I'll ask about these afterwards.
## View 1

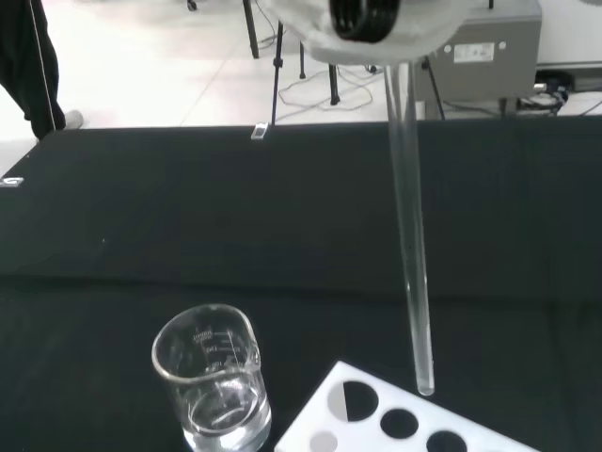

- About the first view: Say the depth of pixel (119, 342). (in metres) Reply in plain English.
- It's roughly 0.535 metres from the lens.
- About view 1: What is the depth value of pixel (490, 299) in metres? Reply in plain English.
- Close to 0.523 metres.
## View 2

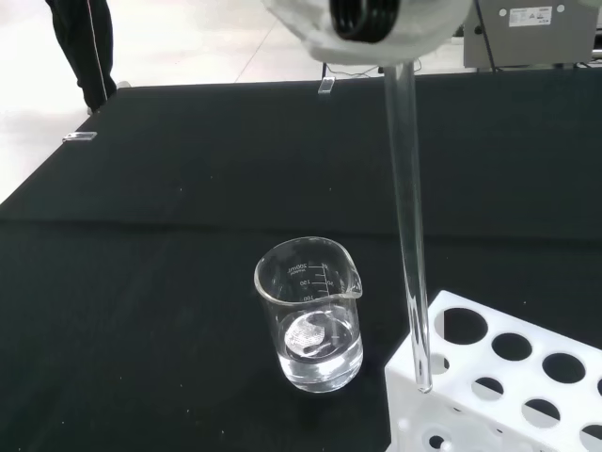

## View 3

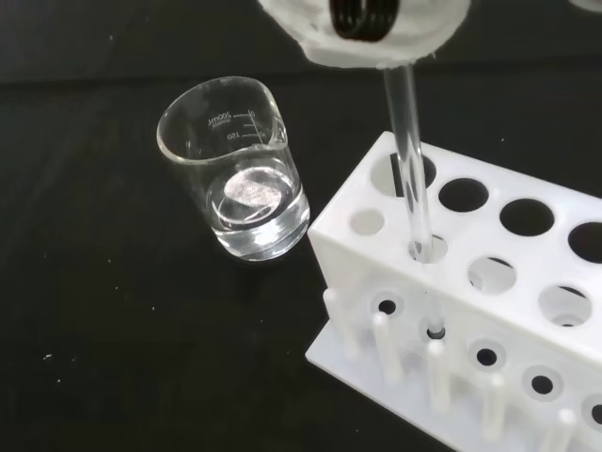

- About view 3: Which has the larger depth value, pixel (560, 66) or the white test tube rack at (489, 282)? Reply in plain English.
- Pixel (560, 66) is further away.
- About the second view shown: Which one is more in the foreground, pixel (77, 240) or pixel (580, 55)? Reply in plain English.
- Pixel (77, 240) is nearer.
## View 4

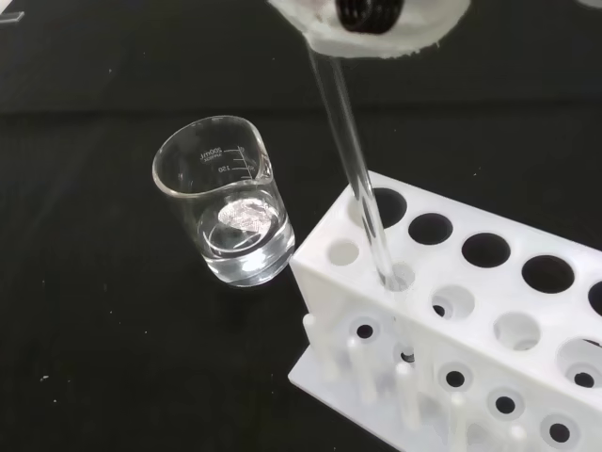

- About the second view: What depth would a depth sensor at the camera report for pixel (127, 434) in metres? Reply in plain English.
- Somewhere near 0.428 metres.
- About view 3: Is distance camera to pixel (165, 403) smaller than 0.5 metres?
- yes
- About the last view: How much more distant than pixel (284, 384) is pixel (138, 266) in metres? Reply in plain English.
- My estimate is 0.083 metres.
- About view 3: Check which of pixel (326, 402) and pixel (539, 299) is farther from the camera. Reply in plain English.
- Pixel (326, 402), it's more distant.
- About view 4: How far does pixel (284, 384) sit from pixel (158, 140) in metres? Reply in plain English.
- It comes to 0.274 metres.
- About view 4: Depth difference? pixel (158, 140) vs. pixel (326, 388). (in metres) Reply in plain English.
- Depth difference is 0.184 metres.
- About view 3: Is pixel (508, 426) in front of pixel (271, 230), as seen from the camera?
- yes
